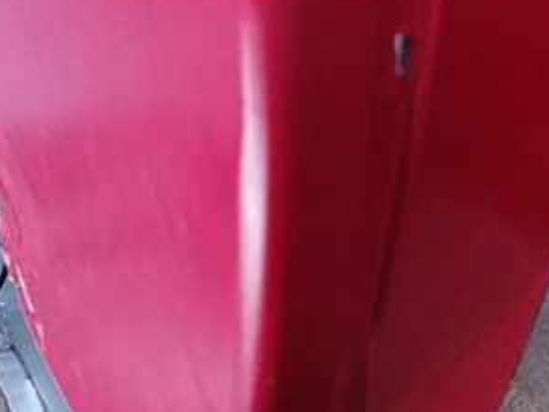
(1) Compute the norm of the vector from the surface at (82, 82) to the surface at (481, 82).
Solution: 5.4 cm
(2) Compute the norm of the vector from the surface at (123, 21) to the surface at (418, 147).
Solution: 3.5 cm
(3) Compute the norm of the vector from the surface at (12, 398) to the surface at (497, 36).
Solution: 87.6 cm
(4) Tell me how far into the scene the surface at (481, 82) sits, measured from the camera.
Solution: 6.6 cm
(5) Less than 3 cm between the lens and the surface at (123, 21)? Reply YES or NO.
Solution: NO
